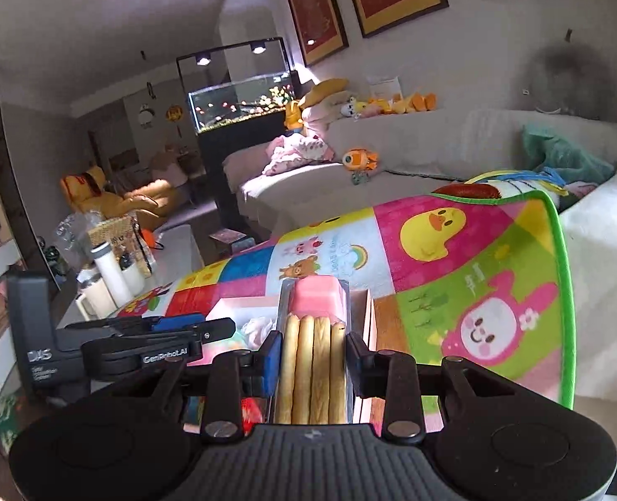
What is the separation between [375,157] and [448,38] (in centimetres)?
70.9

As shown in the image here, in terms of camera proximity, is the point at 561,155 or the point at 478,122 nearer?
the point at 561,155

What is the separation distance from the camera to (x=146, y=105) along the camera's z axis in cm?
436.4

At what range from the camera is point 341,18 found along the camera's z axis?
1602mm

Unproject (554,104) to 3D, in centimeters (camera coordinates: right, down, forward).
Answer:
(75.0, -46.3, 65.3)

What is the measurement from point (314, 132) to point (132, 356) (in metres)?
2.052

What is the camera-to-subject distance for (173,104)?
14.943 feet

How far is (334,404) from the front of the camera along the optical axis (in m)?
0.110

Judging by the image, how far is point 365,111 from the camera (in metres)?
1.565

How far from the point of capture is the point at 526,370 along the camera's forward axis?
20.7cm

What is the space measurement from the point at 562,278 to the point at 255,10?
12.299 ft

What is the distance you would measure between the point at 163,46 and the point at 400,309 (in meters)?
4.698

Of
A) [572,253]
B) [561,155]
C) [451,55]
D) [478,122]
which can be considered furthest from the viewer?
[451,55]

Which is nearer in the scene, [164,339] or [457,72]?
[164,339]

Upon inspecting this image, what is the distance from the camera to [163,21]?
264.0cm

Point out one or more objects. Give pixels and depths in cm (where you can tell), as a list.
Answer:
- grey sofa (433,141): 112.1 cm
- white open box (229,313)
- colourful play mat (454,266): 38.5 cm
- aquarium (242,96): 232.7 cm

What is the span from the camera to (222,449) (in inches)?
1.83

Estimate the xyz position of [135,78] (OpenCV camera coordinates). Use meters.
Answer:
(-2.792, -2.812, 3.891)
